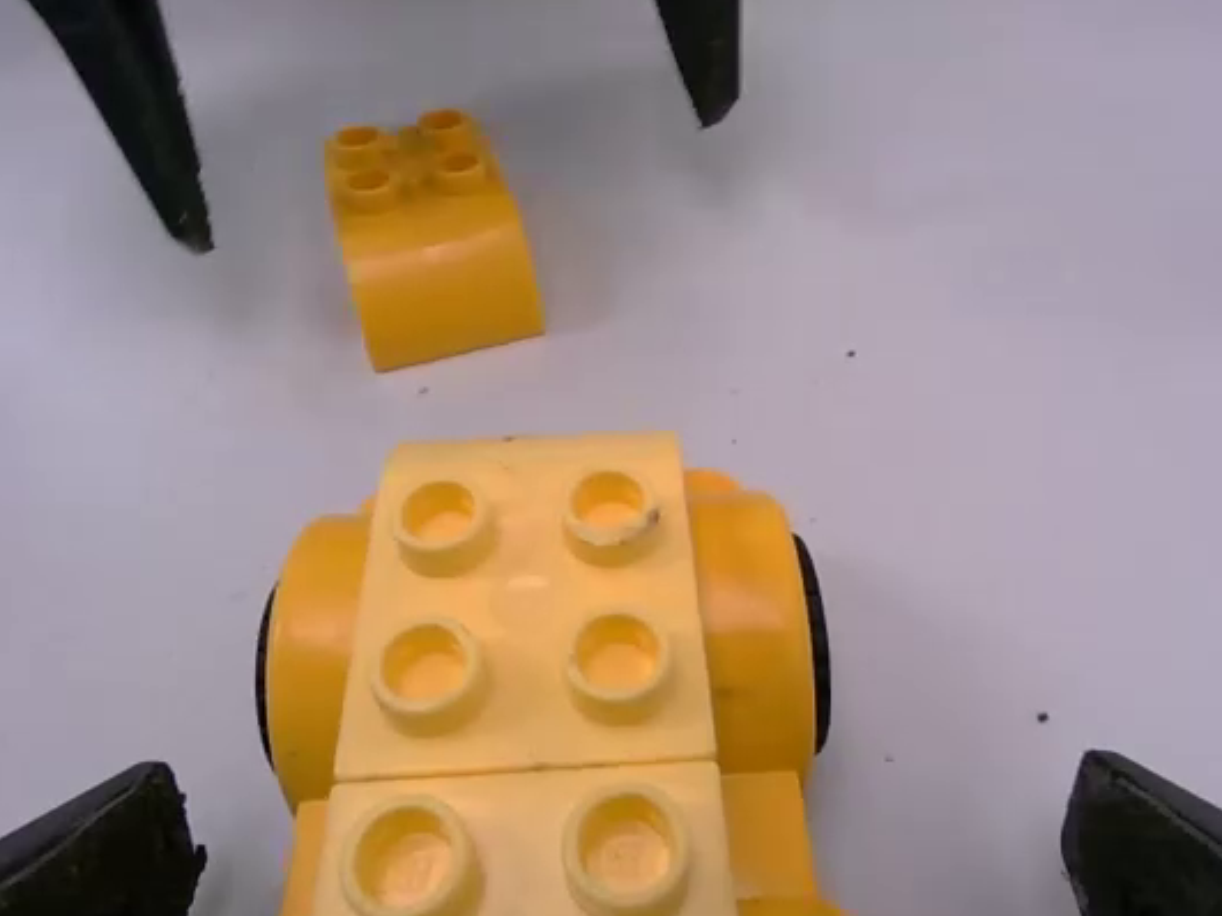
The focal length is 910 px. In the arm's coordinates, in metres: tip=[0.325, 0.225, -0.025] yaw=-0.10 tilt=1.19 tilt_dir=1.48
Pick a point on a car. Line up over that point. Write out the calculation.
Car: at (525, 675)
Going straight down, the gripper lands at: (628, 808)
Error right in the image ≈ -0.008 m
Error up in the image ≈ 0.003 m
Image right, in the arm's axes = (cos(yaw), sin(yaw)) = (cos(-0.10), sin(-0.10)) = (0.995, -0.100)
Image up, in the arm's axes = (-sin(yaw), cos(yaw)) = (0.100, 0.995)
Move = error right · image right + error up · image up = -0.008 · (0.995, -0.100) + 0.003 · (0.100, 0.995) = (-0.008, 0.004) m
Goal = tip + move = (0.325, 0.225) + (-0.008, 0.004) = (0.317, 0.229) m
Distance to move = √((-0.008)² + 0.004²) = 0.009 m
Lined up to begin with (within 0.02 m)? 0.009 < 0.02, so yes
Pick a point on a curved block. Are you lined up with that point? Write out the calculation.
Curved block: at (433, 261)
Going straight down, the gripper lands at: (628, 808)
Error right in the image ≈ -0.033 m
Error up in the image ≈ 0.095 m
Image right, in the arm's axes = (cos(yaw), sin(yaw)) = (cos(-0.10), sin(-0.10)) = (0.995, -0.100)
Image up, in the arm's axes = (-sin(yaw), cos(yaw)) = (0.100, 0.995)
Move = error right · image right + error up · image up = -0.033 · (0.995, -0.100) + 0.095 · (0.100, 0.995) = (-0.023, 0.098) m
Goal = tip + move = (0.325, 0.225) + (-0.023, 0.098) = (0.302, 0.323) m
Distance to move = √((-0.023)² + 0.098²) = 0.101 m
Lined up (within 0.02 m)? 0.101 ≥ 0.02, so no
